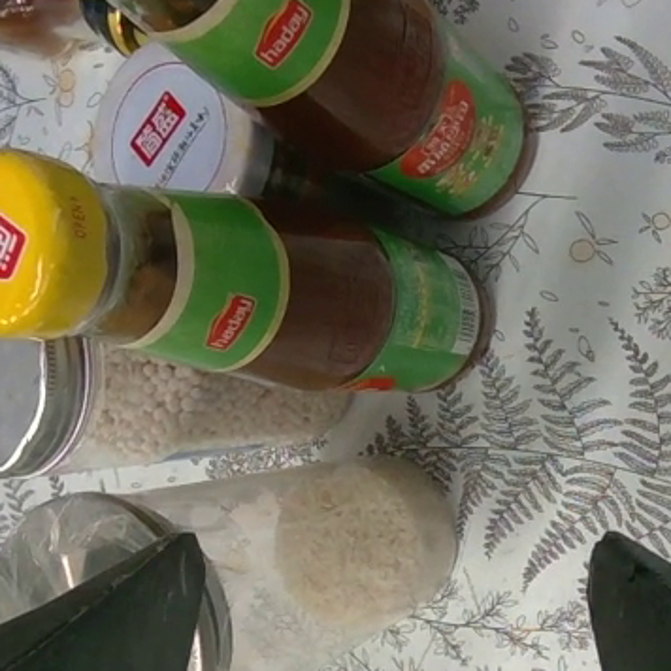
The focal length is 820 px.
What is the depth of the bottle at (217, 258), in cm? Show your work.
Physical size ≈ 3.9 cm
Edge pixels: (197, 369), (229, 196)
Size in pixels = sqrt((229 - 197)^2 + (369 - 196)^2) = 176 px
Distance from the camera = focal length * physical size / size in pixels = 820 * 3.9 / 176 = 18.2 cm
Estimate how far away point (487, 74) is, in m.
0.25
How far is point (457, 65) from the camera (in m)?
0.22
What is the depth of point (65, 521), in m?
0.19
